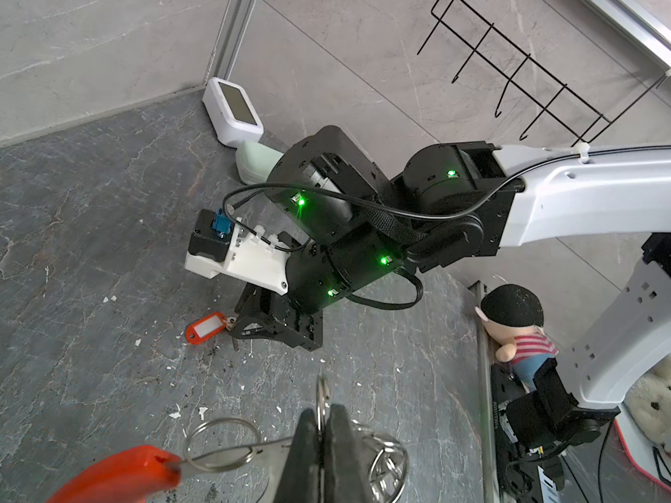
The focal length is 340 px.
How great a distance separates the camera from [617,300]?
1.283ft

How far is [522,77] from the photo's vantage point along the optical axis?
57.8 centimetres

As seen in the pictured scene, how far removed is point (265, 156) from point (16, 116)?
12.63 inches

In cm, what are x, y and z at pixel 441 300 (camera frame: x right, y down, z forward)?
(20.3, 8.6, 67.1)

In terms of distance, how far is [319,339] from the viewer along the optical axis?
33.1cm

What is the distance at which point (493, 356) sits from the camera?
64.8 cm

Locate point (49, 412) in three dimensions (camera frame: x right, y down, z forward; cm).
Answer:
(-22.8, 11.9, 27.1)

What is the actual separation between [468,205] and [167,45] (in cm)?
55.7

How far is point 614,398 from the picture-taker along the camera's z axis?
437 mm

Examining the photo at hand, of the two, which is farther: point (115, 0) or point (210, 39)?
point (210, 39)

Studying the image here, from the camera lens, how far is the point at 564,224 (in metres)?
0.263

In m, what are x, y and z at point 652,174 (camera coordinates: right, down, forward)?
(0.222, -0.051, 0.245)

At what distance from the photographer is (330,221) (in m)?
0.257

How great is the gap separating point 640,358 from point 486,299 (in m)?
0.306

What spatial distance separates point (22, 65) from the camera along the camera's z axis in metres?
0.361

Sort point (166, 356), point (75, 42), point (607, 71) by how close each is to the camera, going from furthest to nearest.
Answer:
point (607, 71) → point (75, 42) → point (166, 356)

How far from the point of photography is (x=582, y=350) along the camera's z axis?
44.2 cm

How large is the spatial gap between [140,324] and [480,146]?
0.354 metres

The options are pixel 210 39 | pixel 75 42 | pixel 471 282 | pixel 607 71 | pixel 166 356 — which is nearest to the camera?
pixel 166 356

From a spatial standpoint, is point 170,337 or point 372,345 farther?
point 372,345

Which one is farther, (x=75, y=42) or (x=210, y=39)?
(x=210, y=39)

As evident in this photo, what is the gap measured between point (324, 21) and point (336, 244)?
522 mm

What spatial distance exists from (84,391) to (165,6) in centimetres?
50.1
